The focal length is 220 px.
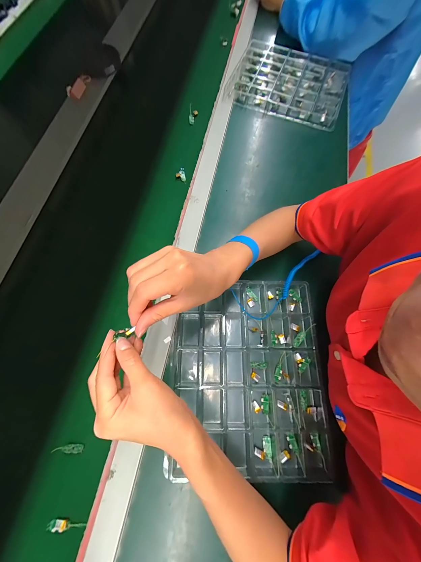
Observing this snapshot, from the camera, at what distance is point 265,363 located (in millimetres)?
372

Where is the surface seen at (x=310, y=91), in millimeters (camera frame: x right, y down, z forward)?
(257, -485, 568)

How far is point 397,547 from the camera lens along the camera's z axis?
18.0cm

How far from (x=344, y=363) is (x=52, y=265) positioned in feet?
3.083

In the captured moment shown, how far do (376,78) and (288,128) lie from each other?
0.417 m

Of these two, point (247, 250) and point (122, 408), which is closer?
point (122, 408)

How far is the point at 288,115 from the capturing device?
1.829ft

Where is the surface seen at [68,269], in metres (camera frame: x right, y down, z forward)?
(-0.543, -0.043, 0.847)

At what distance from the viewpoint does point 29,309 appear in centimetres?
79.4

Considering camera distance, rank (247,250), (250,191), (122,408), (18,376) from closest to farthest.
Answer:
(122,408) < (247,250) < (250,191) < (18,376)

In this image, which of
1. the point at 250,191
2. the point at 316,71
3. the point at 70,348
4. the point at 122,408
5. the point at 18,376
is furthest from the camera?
the point at 70,348

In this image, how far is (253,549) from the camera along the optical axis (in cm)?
22.4

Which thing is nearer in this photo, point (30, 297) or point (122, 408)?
point (122, 408)

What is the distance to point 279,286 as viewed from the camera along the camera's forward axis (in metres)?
0.410

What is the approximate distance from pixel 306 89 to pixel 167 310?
2.273ft

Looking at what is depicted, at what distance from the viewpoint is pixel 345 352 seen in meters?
0.255

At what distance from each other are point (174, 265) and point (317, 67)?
2.520ft

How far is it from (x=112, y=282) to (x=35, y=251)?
0.273 meters

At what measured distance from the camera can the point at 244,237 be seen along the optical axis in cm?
31.2

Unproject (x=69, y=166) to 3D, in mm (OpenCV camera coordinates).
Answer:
(-406, -330, 638)

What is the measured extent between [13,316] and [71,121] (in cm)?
64.9

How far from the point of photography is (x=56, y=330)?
84.8 cm

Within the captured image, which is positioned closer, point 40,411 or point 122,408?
point 122,408
